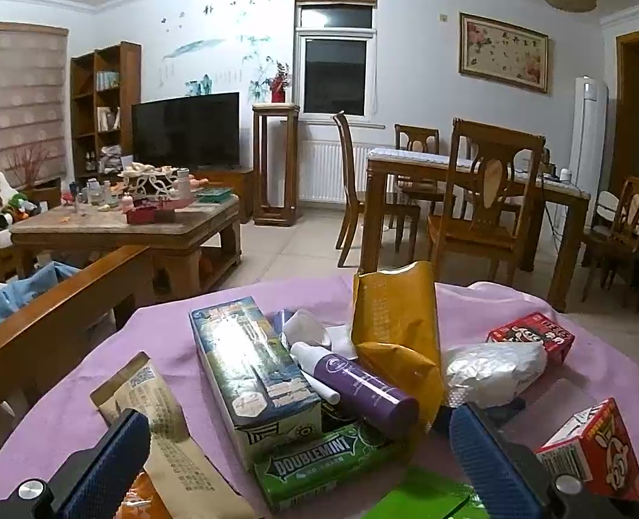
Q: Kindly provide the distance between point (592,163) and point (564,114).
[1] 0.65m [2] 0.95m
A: 1
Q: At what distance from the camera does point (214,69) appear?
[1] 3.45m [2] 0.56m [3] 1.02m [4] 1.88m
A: 1
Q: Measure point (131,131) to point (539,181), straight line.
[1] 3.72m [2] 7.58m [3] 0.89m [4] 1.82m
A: 1
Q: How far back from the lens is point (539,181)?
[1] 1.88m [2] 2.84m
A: 1
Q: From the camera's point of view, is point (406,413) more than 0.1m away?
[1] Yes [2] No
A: 1
